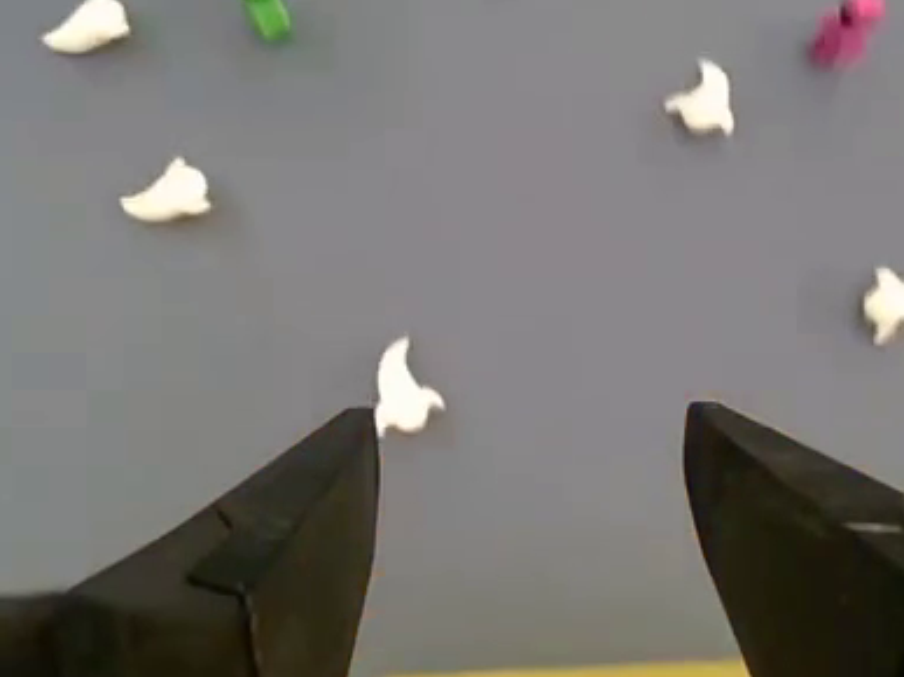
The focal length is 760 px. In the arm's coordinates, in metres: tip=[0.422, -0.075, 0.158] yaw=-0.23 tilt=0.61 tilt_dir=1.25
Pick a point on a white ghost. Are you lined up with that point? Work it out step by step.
White ghost: pixel (402, 393)
Going straight down, the gripper lands at: (457, 489)
Error right in the image ≈ -0.020 m
Error up in the image ≈ 0.032 m
Image right, in the arm's axes = (cos(yaw), sin(yaw)) = (cos(-0.23), sin(-0.23)) = (0.974, -0.228)
Image up, in the arm's axes = (-sin(yaw), cos(yaw)) = (0.228, 0.974)
Move = error right × image right + error up × image up = -0.020 × (0.974, -0.228) + 0.032 × (0.228, 0.974) = (-0.012, 0.036) m
Target = tip + move = (0.422, -0.075) + (-0.012, 0.036) = (0.410, -0.039) m
Length of the move = √((-0.012)² + 0.036²) = 0.038 m
Lined up (within 0.02 m)? 0.038 ≥ 0.02, so no
